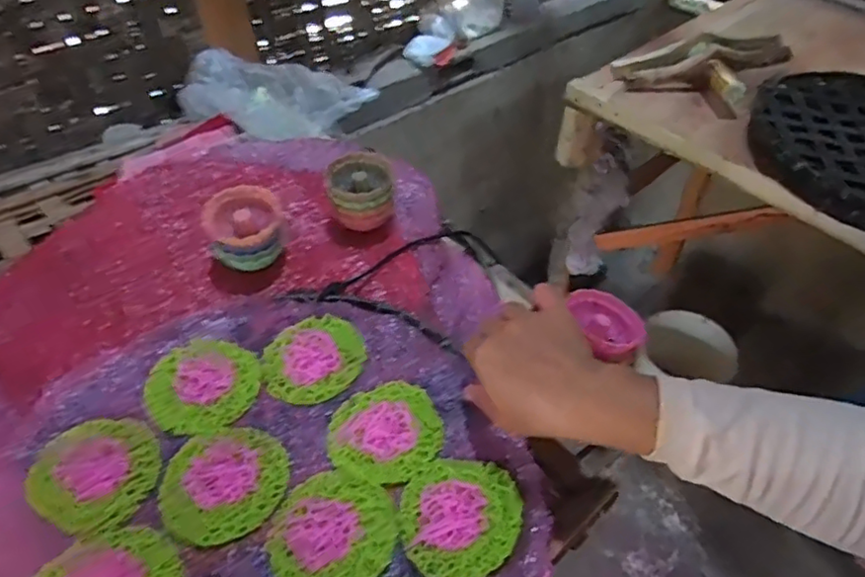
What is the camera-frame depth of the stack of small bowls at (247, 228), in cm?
54.0
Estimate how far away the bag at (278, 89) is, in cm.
72.4
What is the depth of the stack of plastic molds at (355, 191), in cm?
58.0
